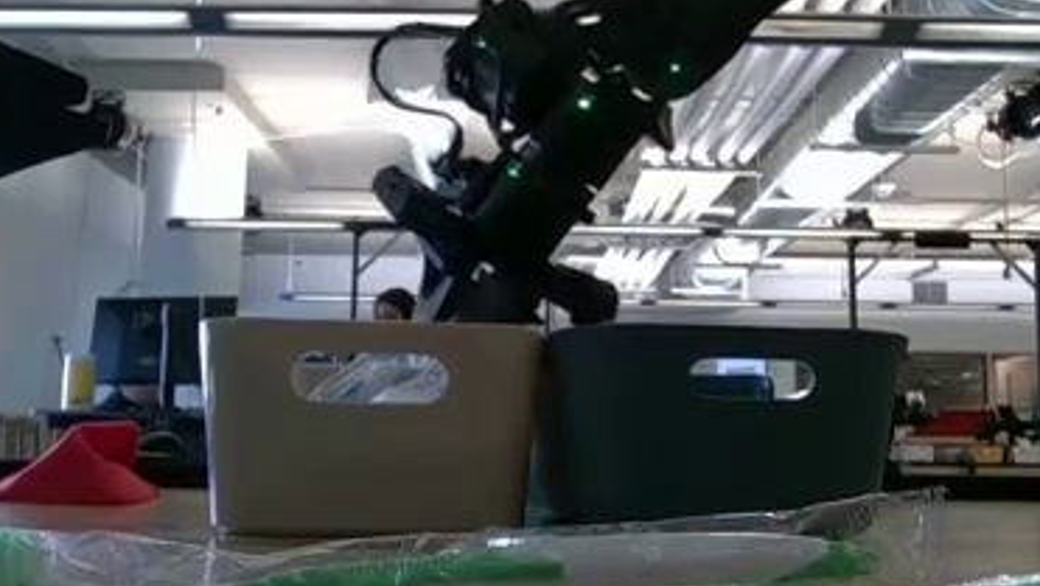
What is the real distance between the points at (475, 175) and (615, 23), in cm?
13.2
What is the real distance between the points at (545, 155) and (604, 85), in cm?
5.4
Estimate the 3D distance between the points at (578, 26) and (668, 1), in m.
0.053
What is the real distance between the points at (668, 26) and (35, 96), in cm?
33.6
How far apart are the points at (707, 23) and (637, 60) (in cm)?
4.5
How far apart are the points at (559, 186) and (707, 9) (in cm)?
13.0
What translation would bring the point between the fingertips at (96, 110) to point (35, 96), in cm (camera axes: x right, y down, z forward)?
-1.2, 0.3, -3.2
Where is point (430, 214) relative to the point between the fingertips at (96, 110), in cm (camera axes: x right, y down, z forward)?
14.4, 3.1, 10.5
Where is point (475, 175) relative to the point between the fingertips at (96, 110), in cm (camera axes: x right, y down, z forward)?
16.7, -0.8, 18.3
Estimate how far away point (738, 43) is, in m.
0.556
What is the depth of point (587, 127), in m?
0.548
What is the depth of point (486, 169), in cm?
59.5
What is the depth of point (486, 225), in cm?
57.2
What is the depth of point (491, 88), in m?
0.584
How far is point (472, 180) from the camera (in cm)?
60.1
